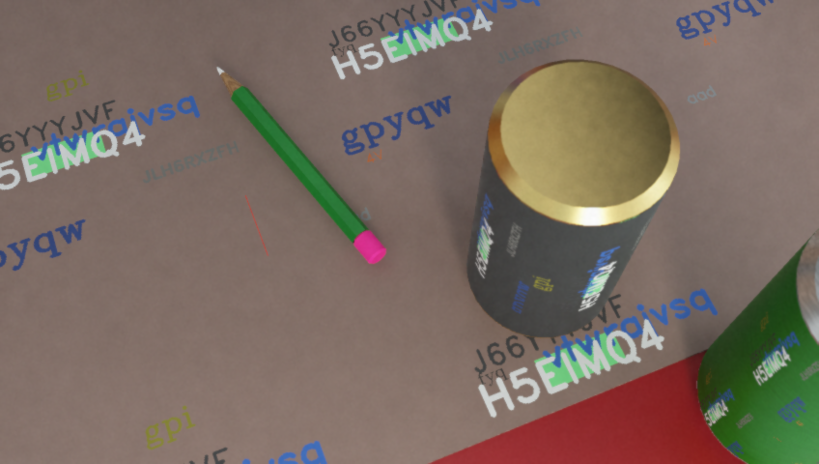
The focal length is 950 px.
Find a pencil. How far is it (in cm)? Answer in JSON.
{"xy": [304, 170], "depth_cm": 44.5}
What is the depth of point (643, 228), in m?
0.339
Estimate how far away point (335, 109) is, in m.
0.470
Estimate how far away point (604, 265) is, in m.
0.349
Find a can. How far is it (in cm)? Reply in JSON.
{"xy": [566, 193], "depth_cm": 31.4}
